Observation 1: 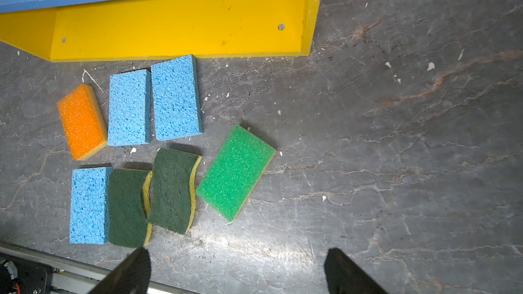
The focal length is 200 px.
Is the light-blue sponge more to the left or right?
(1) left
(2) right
(1)

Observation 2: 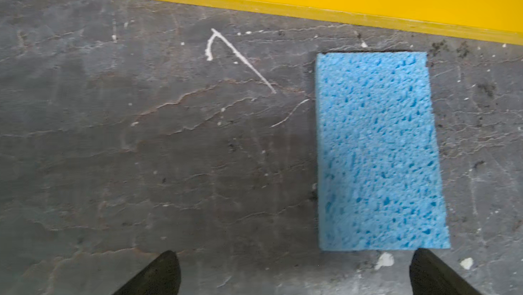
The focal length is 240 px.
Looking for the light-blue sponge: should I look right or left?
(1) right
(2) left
(1)

